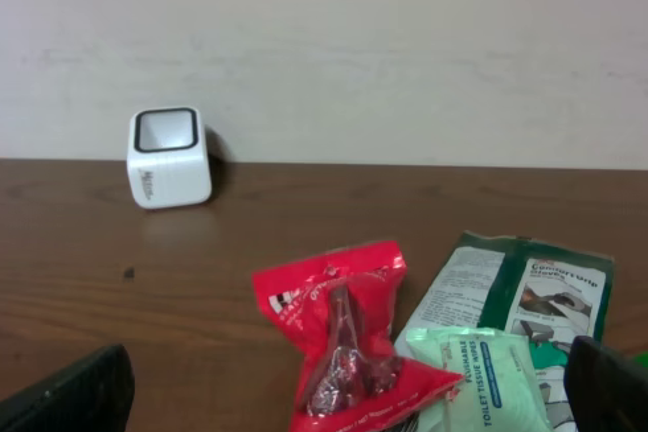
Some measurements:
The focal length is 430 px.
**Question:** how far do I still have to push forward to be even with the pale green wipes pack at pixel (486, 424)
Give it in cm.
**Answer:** 8.8 centimetres

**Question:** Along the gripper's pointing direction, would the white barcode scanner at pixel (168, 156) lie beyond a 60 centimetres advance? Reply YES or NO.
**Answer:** NO

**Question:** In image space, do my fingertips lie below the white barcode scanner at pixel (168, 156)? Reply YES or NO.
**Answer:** YES

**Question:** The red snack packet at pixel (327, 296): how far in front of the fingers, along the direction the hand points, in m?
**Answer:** 0.155 metres

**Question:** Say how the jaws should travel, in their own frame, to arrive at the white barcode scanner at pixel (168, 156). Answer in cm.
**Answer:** 19.5 centimetres left, 5.8 centimetres down, 38.7 centimetres forward

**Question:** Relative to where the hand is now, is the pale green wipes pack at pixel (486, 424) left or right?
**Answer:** right

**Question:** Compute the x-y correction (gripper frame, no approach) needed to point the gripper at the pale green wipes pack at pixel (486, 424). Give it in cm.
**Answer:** 7.4 centimetres right, 11.8 centimetres down

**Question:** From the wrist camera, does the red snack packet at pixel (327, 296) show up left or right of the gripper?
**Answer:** left

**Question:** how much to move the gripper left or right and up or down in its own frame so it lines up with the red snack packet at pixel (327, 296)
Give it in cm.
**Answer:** 1.1 centimetres left, 8.4 centimetres down

